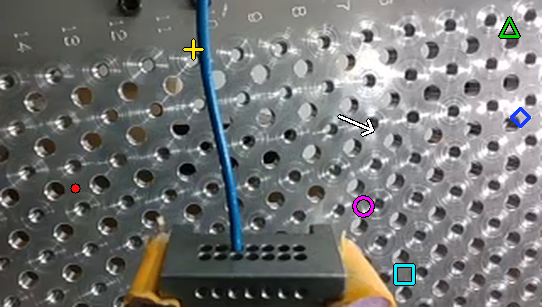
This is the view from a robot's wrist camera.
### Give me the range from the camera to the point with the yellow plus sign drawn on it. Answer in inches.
8.9 in.

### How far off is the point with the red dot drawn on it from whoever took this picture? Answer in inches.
9.0 in.

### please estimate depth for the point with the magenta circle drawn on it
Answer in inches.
9.9 in.

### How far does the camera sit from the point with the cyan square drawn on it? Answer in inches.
10.3 in.

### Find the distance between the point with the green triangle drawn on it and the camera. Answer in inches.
9.9 in.

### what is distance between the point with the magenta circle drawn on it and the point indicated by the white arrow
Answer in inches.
1.5 in.

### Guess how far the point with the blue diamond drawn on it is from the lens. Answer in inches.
10.2 in.

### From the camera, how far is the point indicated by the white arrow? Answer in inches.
9.7 in.

